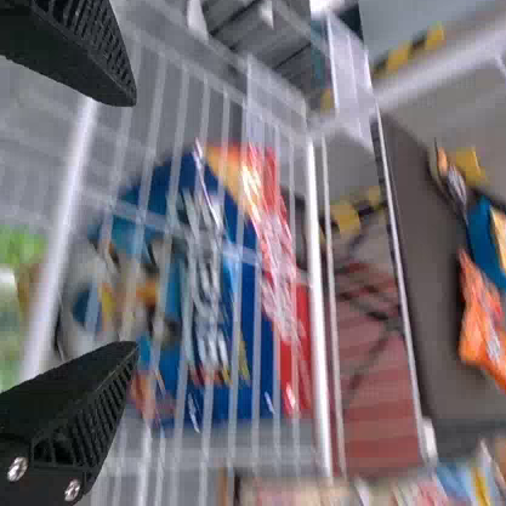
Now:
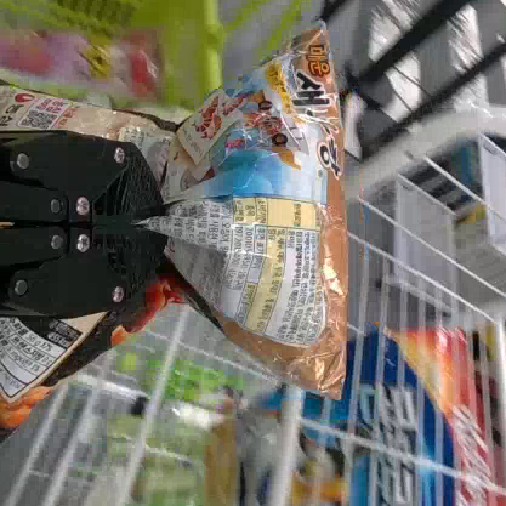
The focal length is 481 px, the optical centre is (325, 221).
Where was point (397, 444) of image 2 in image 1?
[202, 242]
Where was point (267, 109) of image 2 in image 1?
out of view
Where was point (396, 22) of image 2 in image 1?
out of view
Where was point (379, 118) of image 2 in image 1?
out of view
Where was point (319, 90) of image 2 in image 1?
out of view
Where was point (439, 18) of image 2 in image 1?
out of view
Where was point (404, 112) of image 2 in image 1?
out of view
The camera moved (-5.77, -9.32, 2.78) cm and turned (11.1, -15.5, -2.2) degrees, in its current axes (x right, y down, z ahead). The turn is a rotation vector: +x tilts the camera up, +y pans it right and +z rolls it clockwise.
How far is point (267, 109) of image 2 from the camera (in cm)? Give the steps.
In image 1: out of view, so can't triangulate
Depth: about 17.5 cm
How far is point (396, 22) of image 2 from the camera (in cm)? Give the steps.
In image 1: out of view, so can't triangulate
Depth: about 294.0 cm
